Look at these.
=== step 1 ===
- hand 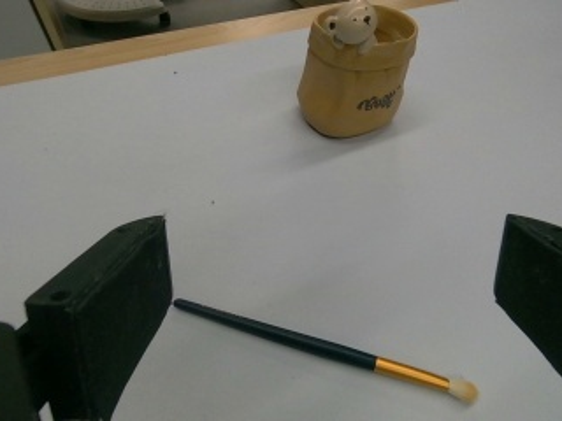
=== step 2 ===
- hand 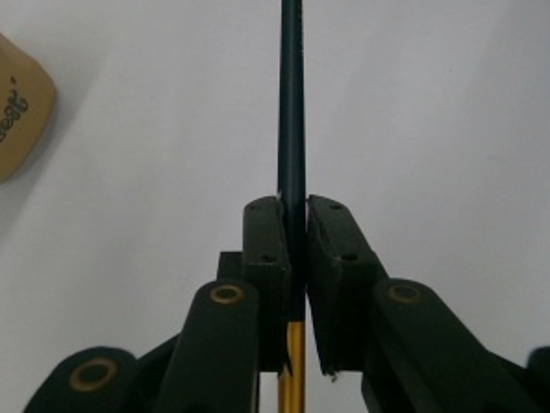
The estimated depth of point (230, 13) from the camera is twenty-four centimetres.
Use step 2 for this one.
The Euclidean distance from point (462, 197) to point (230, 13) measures seventeen centimetres.
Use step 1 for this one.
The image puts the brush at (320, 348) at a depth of nineteen centimetres.
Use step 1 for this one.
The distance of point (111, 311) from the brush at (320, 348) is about fourteen centimetres.
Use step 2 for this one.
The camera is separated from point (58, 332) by twenty-one centimetres.
